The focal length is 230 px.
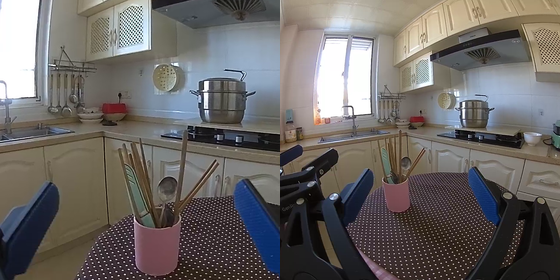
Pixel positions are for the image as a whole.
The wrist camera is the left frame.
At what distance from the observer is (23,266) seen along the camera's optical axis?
0.241ft

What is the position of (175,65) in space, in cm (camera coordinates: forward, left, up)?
(167.7, -28.0, 57.7)

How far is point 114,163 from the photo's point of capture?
1.370 metres

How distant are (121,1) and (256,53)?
3.603ft

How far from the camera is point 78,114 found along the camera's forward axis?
5.744 ft

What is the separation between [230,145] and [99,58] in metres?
1.306

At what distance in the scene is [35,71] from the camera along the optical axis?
1650mm

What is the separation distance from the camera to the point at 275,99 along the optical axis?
1.249 meters

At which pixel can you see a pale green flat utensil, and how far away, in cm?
(138, 194), 37.3 cm

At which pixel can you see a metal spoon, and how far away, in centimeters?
(167, 190), 39.1 centimeters

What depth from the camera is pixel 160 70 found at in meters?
1.709

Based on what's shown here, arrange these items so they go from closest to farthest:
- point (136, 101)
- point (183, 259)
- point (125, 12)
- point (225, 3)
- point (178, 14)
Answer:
point (183, 259) < point (225, 3) < point (178, 14) < point (125, 12) < point (136, 101)

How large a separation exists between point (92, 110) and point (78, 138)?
567 mm

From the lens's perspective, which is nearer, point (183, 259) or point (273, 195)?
point (183, 259)

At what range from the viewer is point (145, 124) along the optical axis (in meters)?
1.681

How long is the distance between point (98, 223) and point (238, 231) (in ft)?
3.898

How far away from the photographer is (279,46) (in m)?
1.164

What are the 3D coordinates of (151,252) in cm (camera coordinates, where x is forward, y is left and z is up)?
(32.9, -1.8, -18.1)
